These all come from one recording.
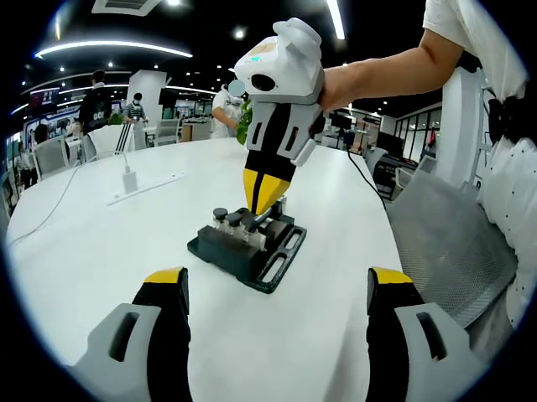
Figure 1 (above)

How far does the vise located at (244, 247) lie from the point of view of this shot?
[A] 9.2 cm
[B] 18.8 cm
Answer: B
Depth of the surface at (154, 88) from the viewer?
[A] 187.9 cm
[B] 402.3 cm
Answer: B
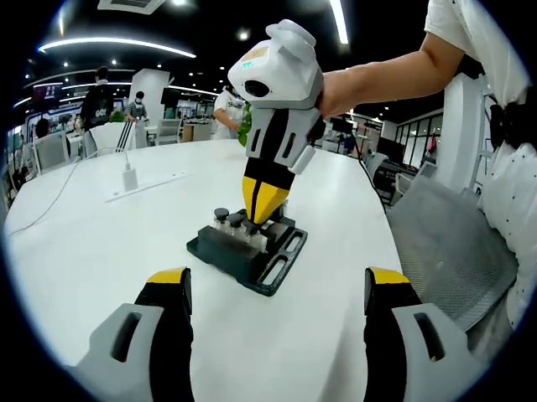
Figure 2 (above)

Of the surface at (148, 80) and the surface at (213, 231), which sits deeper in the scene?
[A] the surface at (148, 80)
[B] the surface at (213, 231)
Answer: A
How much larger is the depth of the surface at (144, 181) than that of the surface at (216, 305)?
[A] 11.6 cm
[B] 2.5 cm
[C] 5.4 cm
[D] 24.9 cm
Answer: D
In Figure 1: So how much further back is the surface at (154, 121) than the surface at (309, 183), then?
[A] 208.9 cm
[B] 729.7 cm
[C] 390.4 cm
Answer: C
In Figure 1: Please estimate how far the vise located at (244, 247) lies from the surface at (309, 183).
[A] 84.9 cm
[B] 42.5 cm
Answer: B
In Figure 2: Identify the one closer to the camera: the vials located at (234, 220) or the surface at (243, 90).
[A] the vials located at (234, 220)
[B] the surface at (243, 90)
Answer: B
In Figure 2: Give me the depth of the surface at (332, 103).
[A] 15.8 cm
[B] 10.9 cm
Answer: A
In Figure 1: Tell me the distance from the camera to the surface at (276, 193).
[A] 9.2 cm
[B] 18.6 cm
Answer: B
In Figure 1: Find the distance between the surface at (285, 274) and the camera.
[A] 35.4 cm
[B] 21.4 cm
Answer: B
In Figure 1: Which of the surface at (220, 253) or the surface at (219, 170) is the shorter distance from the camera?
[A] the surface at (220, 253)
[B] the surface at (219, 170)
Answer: A
